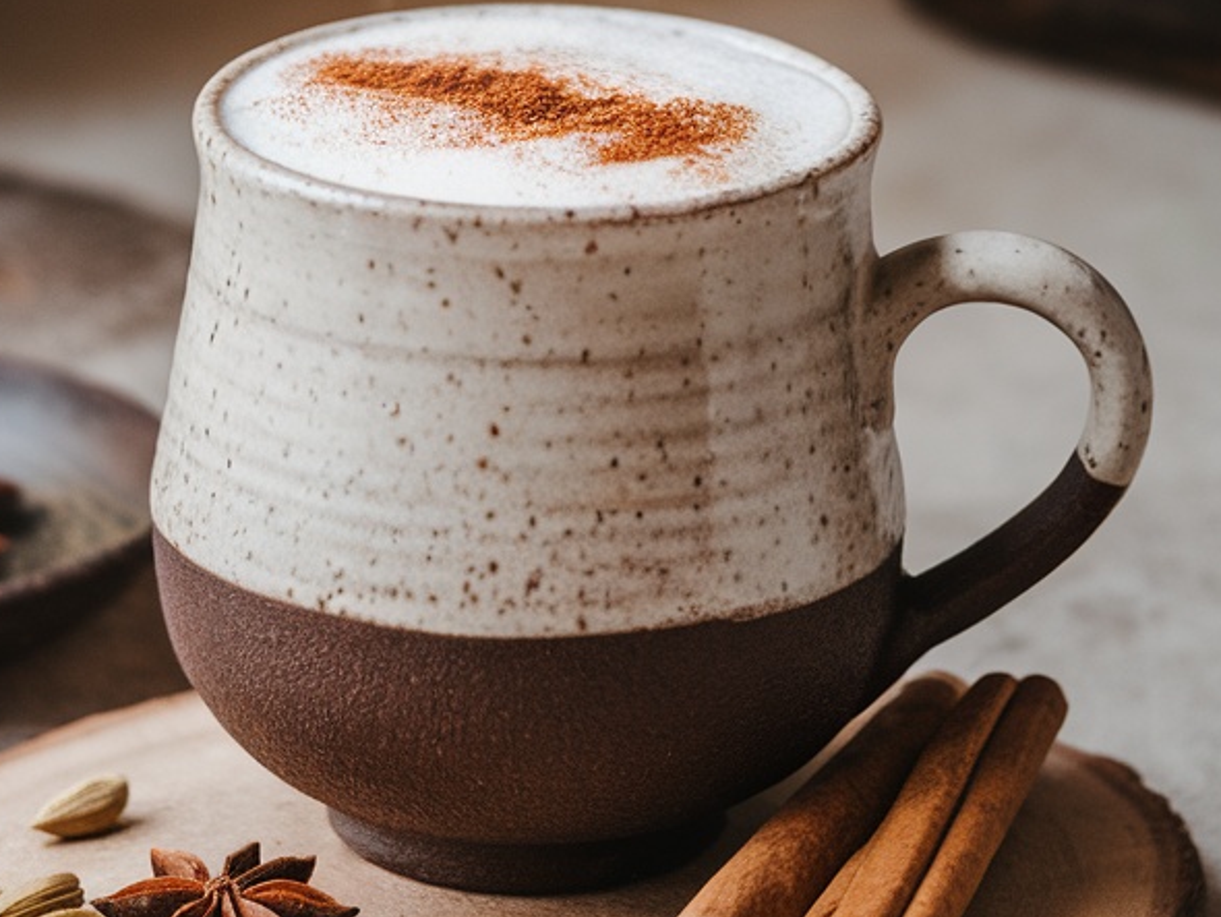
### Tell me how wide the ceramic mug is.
About 12.0 cm.

